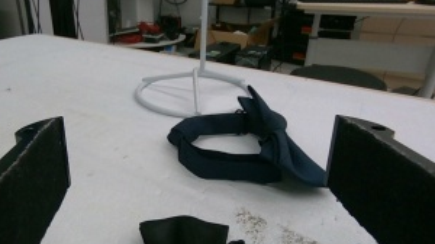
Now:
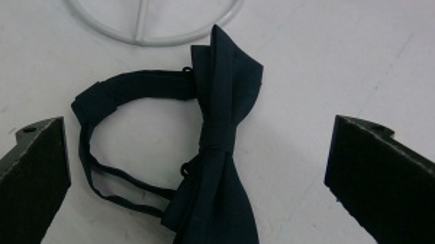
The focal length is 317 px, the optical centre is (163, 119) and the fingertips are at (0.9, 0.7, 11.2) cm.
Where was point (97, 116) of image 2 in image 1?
[190, 136]
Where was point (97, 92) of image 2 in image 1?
[187, 122]
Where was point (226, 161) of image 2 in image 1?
[286, 136]
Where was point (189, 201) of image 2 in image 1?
[274, 152]
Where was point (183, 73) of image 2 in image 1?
[236, 113]
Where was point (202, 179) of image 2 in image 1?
[278, 141]
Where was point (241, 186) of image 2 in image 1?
[302, 151]
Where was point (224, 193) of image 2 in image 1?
[294, 149]
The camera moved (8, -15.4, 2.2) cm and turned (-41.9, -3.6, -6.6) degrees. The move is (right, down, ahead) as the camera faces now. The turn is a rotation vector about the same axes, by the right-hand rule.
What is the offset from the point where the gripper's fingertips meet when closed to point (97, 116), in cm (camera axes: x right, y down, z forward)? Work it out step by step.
Same point in image 1: (190, 136)
Lens distortion: small
Corrected for the turn = (190, 136) rotated by (41.9, 3.6, 6.6) degrees = (235, -131)
Disparity in y = -131 − 116 = -247 px
Pixels from centre = -131 − 119 = -250 px
Depth = (focal length × move down − pixels from centre × move ahead) ÷ disparity = (317 × (-15.4) − (-250) × 2.2) ÷ (-247) = (-4881.8 − (-550)) ÷ (-247) = -4331.8 ÷ (-247) = 17.5 cm
Right of the camera = (x − centre x) × depth ÷ focal length = (97 − 163) × 17.5 ÷ 317 = -3.6 cm
Down from the camera = (y − centre y) × depth ÷ focal length = (116 − 119) × 17.5 ÷ 317 = -0.2 cm
Offset = (right, down, depth) − fingertips = (-3.6, -0.2, 17.5) − (0.9, 0.7, 11.2) = (-4.5, -0.9, 6.3) cm
Between the fingers? no
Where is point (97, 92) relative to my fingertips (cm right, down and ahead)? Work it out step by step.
Same point in image 1: (187, 122)
Lens distortion: small
Corrected for the turn = (187, 122) rotated by (41.9, 3.6, 6.6) degrees = (236, -155)
Disparity in y = -155 − 92 = -247 px
Pixels from centre = -155 − 119 = -274 px
Depth = (focal length × move down − pixels from centre × move ahead) ÷ disparity = (317 × (-15.4) − (-274) × 2.2) ÷ (-247) = (-4881.8 − (-602.8)) ÷ (-247) = -4279 ÷ (-247) = 17.3 cm
Right of the camera = (x − centre x) × depth ÷ focal length = (97 − 163) × 17.3 ÷ 317 = -3.6 cm
Down from the camera = (y − centre y) × depth ÷ focal length = (92 − 119) × 17.3 ÷ 317 = -1.5 cm
Offset = (right, down, depth) − fingertips = (-3.6, -1.5, 17.3) − (0.9, 0.7, 11.2) = (-4.5, -2.2, 6.1) cm
Between the fingers? no
